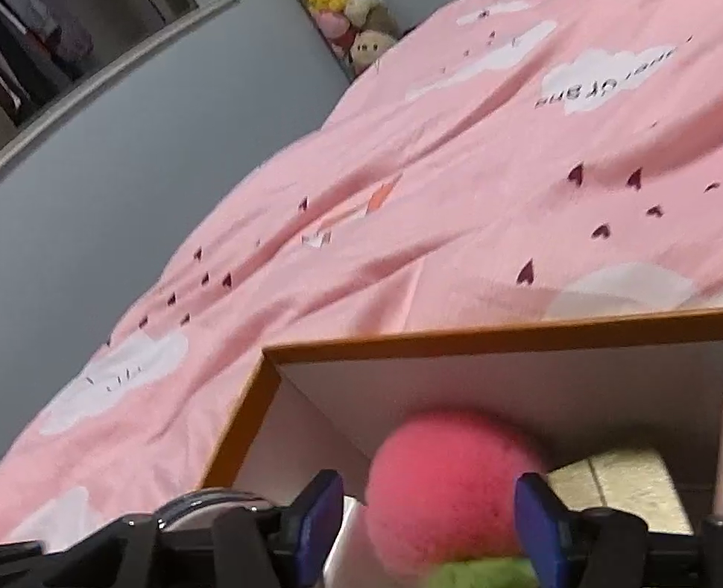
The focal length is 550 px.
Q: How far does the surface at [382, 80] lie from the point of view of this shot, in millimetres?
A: 873 millimetres
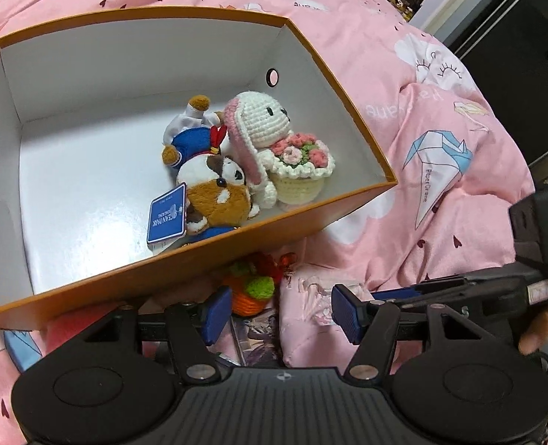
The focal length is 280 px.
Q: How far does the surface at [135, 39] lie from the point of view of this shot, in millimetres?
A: 189 millimetres
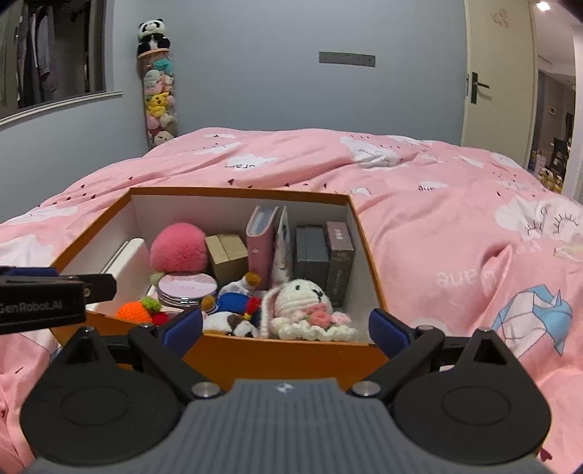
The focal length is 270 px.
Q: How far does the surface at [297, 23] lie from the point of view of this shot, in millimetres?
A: 1565 millimetres
